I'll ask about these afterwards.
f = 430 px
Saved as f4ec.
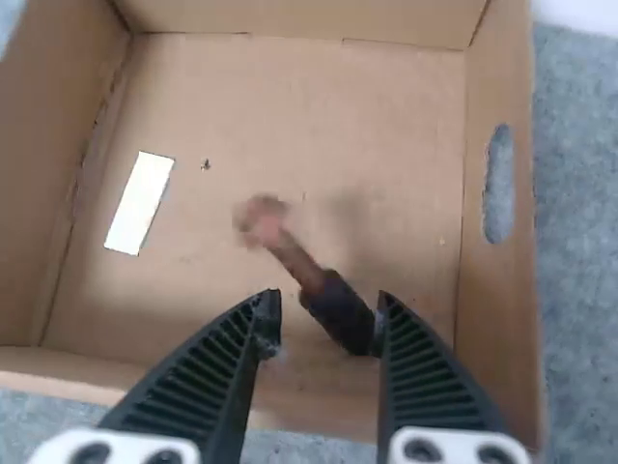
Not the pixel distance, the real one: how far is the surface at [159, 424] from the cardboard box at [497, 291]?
approx 0.116 m
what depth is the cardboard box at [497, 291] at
About 0.150 m from the camera.
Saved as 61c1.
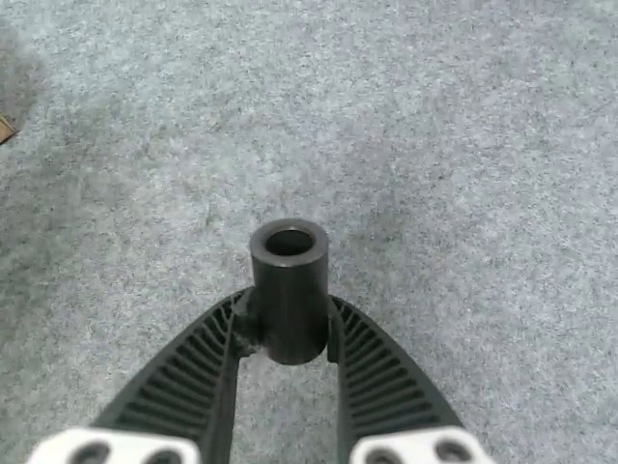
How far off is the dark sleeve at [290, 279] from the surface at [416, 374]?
Looks like 0.037 m.
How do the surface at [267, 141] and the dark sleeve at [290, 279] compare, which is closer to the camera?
The dark sleeve at [290, 279] is closest.
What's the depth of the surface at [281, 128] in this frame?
0.296 m, roughly.
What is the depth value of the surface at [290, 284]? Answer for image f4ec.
0.195 m from the camera.
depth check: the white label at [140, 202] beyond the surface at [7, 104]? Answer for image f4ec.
Yes.
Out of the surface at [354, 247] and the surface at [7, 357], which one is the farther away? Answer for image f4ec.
The surface at [354, 247] sits farther back.
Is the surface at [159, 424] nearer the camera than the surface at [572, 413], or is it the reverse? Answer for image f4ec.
The surface at [159, 424], by the look of it.
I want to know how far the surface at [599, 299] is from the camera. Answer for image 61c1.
It's roughly 0.247 m from the lens.
